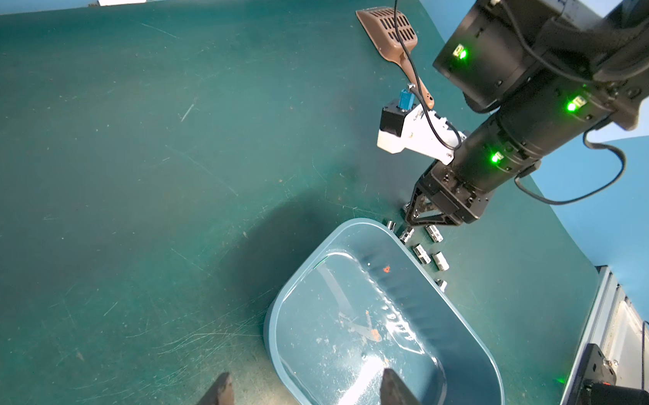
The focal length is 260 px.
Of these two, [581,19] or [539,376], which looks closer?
[581,19]

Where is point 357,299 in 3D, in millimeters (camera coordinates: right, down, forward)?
(36, 102, 285)

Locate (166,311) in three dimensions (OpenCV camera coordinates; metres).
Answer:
(-0.133, 0.086, 0.204)

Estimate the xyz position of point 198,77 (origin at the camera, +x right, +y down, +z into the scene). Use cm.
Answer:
(-14.1, -12.9, 28.5)

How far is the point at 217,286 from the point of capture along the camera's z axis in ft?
0.744

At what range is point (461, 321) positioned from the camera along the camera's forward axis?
0.848 ft

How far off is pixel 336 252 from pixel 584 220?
0.551 meters

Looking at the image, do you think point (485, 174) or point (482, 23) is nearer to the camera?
point (482, 23)

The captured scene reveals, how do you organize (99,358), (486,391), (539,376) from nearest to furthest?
(99,358) < (486,391) < (539,376)

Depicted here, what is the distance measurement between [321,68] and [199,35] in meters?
0.158

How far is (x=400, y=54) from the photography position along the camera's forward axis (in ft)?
1.498

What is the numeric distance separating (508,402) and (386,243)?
0.288 metres

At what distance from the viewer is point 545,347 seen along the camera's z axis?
0.410 metres

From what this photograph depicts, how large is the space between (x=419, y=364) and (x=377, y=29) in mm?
459

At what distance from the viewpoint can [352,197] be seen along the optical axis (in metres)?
0.326

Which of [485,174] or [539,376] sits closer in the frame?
[485,174]

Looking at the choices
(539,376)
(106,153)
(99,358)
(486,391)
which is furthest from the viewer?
(539,376)

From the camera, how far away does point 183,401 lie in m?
0.190

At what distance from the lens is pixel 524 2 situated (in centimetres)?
17.8

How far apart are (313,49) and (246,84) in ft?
0.414

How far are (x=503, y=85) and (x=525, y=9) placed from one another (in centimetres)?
4.2

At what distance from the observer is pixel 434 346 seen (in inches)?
11.74

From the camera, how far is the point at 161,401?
184mm
